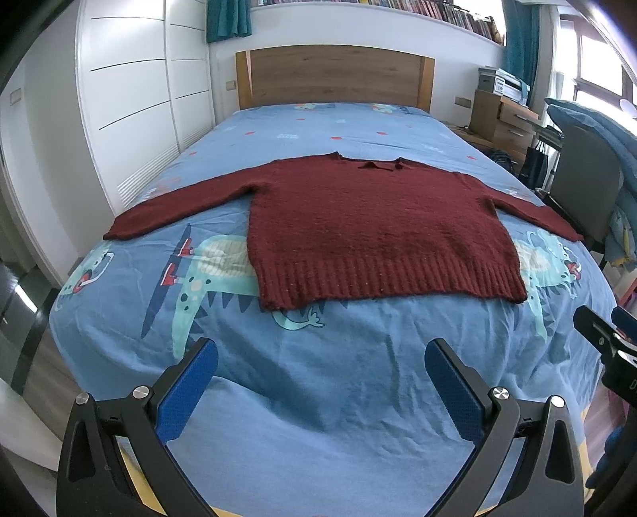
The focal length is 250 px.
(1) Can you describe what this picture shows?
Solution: A dark red knitted sweater is spread out on a bed with a blue dinosaur-print cover, with black and blue robot grippers reaching in from the lower edges.
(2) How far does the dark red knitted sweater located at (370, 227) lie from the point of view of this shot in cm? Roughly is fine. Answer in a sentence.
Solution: It's 37 cm away.
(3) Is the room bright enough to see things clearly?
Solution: Yes, daylight from the window on the right keeps the room bright and clear.
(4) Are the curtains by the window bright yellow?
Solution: No, they are teal.
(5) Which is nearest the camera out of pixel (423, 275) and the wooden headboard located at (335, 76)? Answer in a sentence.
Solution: The nearer one is pixel (423, 275).
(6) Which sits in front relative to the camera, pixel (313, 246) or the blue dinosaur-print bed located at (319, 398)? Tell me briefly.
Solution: Going with the blue dinosaur-print bed located at (319, 398).
